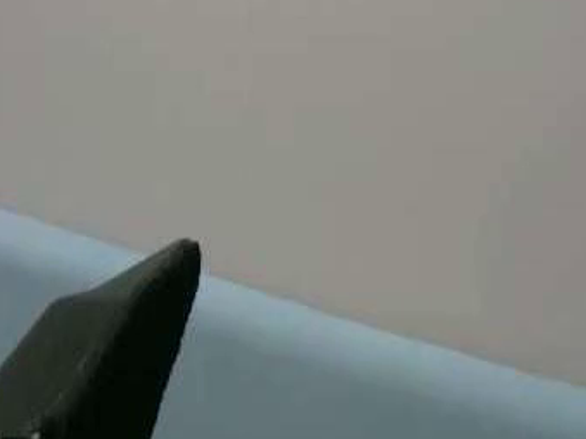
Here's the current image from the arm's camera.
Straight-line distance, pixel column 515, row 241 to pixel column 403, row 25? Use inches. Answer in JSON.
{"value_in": 9.2}

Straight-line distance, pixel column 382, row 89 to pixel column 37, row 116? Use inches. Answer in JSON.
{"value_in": 18.3}

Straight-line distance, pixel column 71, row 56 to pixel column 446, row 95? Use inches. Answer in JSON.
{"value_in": 19.1}

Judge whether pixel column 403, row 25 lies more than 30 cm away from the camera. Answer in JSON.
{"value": true}

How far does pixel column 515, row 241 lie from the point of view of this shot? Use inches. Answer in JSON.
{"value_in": 25.2}

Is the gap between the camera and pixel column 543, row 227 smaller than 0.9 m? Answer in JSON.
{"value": true}

